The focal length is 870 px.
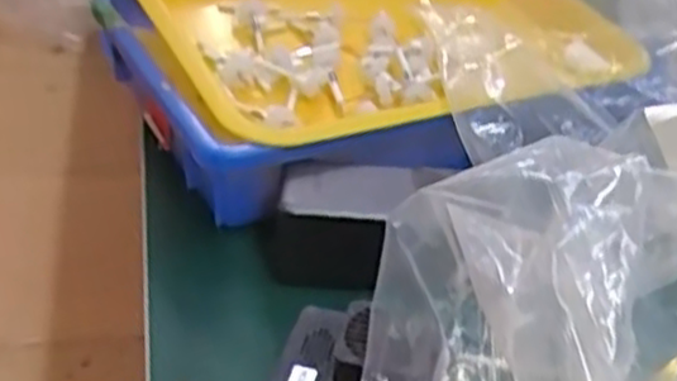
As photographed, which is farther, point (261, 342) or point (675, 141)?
point (261, 342)

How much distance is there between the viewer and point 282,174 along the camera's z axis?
48.9 cm

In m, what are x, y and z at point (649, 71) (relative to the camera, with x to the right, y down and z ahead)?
(0.210, -0.080, 0.572)

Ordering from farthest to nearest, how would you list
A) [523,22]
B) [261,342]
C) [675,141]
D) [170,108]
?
1. [523,22]
2. [170,108]
3. [261,342]
4. [675,141]

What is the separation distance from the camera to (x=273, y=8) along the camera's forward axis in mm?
630

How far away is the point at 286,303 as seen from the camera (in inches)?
18.77

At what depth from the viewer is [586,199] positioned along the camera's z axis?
0.858ft

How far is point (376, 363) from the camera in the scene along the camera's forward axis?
1.196 ft

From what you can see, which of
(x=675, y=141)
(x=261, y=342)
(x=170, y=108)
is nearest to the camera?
(x=675, y=141)

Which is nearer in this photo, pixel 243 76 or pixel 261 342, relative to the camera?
pixel 261 342

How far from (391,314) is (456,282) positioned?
0.03m

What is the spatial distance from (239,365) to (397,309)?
0.494ft

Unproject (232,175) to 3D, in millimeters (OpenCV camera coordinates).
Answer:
(-58, -9, 487)

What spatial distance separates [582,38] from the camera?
0.61 m

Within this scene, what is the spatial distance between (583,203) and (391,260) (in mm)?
98

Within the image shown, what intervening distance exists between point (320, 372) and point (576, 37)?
34.3cm

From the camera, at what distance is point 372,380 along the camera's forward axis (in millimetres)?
360

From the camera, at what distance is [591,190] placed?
266 mm

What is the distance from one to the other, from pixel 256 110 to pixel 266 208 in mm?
66

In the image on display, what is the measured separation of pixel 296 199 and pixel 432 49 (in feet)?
0.62

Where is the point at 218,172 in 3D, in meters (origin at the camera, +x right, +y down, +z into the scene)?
(-0.065, -0.010, 0.484)

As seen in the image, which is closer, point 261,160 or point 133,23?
point 261,160

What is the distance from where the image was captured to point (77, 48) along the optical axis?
2.22 metres
